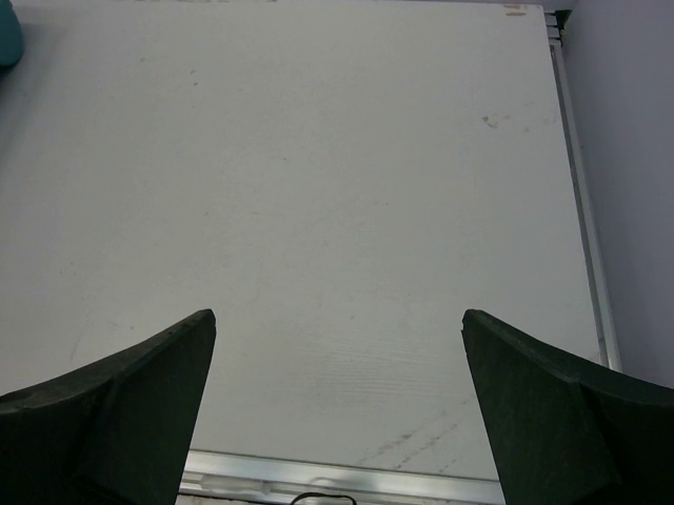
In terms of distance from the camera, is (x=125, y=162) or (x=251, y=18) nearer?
(x=125, y=162)

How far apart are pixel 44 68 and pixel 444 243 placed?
658 millimetres

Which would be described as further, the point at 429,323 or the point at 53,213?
the point at 53,213

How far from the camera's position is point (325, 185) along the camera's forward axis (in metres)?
0.53

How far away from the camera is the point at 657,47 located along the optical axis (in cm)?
45.4

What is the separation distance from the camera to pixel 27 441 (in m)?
0.06

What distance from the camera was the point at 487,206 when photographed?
20.07 inches

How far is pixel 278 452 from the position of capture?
1.325 feet

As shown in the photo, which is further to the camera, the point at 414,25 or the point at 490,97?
the point at 414,25

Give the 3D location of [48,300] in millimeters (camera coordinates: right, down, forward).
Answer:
(-340, 52, 476)

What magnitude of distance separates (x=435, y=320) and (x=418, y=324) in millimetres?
19

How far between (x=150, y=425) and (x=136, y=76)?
2.172ft

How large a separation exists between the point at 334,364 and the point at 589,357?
26.9cm

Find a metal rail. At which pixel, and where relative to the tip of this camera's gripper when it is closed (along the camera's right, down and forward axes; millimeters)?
(348,485), offset (8, 196, 242)

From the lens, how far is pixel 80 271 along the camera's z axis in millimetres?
489

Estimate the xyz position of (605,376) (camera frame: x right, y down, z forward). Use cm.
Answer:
(5.4, 2.5, 8.4)

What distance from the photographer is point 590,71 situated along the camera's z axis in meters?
0.59

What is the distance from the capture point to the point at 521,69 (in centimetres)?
60.4
